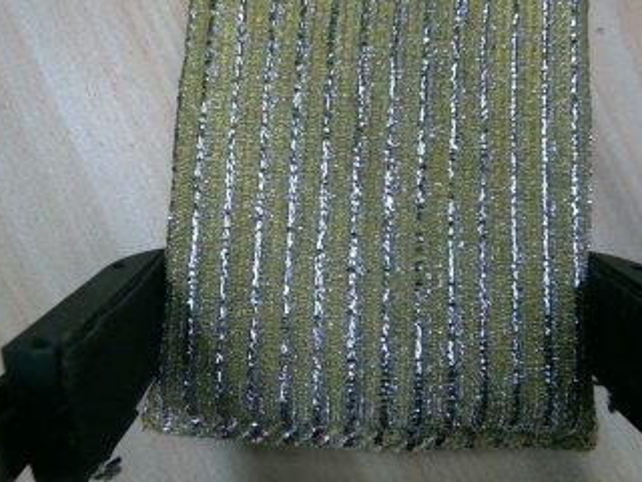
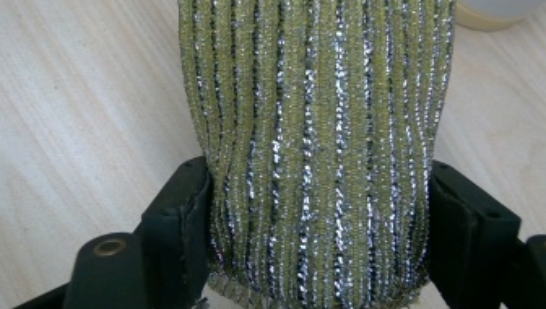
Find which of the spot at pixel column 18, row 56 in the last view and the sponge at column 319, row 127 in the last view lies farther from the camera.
spot at pixel column 18, row 56 in the last view
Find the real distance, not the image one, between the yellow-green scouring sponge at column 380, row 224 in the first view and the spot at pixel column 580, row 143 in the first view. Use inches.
1.6
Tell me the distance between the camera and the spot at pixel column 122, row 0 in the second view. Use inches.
6.2
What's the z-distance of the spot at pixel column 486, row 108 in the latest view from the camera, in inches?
6.3
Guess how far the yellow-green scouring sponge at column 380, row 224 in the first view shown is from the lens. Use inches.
3.2
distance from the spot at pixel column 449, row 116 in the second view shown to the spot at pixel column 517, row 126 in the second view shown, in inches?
1.3
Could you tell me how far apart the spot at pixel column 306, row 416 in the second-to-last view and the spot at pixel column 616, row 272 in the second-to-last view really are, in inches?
2.4
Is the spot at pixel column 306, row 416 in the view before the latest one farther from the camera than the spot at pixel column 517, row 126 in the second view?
Nope
